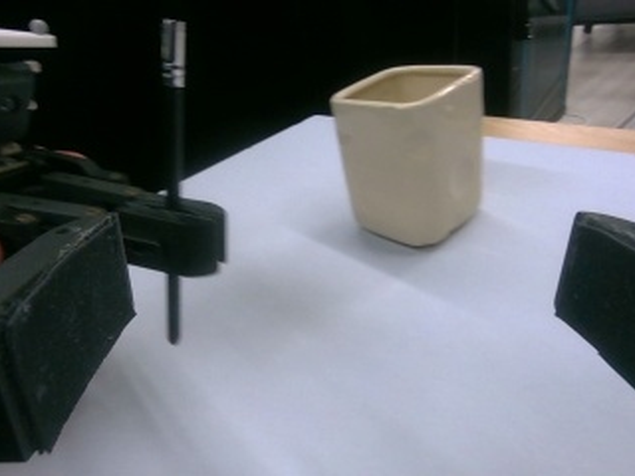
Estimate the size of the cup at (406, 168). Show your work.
Real size ≈ 13.3 cm
Endpoints: (406, 66), (406, 242)
Apparent size = 242 - 66 = 176 px
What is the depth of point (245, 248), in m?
0.364
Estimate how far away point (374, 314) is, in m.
0.269
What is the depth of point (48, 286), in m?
0.065
